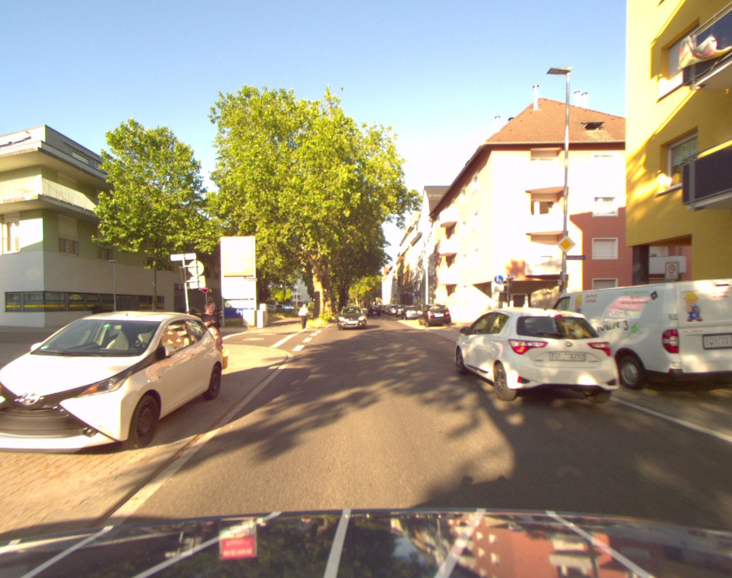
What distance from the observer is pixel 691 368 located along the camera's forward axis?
6.35 m

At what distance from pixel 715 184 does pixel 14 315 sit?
36666mm

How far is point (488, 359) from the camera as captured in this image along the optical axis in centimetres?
690

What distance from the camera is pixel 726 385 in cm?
624

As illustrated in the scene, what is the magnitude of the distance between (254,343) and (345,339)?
3.98 meters

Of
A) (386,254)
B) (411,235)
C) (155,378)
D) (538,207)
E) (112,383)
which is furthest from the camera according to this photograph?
(411,235)

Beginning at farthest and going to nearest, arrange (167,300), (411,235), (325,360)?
(411,235), (167,300), (325,360)

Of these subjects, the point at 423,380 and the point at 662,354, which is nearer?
the point at 662,354

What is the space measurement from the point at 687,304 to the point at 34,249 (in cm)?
3356

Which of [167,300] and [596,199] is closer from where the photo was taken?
[596,199]

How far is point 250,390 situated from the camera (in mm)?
7799

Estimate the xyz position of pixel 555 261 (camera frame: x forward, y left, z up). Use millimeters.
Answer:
(25620, -11796, 1665)

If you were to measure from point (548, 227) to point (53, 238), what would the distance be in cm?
3297

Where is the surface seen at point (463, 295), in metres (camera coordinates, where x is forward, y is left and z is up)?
(34.33, -8.23, -0.67)

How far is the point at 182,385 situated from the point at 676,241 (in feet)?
44.2

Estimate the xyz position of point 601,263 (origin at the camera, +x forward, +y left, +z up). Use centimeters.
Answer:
(2663, -1514, 154)

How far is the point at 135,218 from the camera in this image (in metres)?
27.4

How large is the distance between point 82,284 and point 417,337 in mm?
26234

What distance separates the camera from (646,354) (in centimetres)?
686

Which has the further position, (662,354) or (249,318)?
(249,318)

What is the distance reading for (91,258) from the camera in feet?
99.6

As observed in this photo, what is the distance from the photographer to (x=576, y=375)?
5409 mm

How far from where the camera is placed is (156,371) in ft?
14.9
